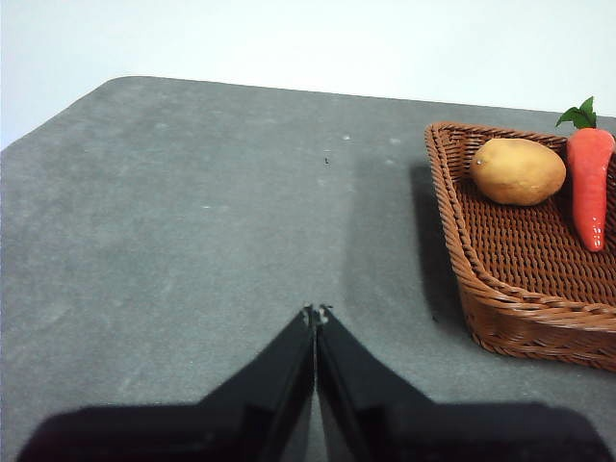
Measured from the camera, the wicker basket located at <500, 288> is 240 mm away.
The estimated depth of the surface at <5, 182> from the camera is 396 mm.
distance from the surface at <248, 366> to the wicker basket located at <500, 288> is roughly 187 mm
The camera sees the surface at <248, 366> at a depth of 92 mm.
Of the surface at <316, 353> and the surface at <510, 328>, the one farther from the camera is the surface at <510, 328>.
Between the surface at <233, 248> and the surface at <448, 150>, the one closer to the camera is the surface at <233, 248>.
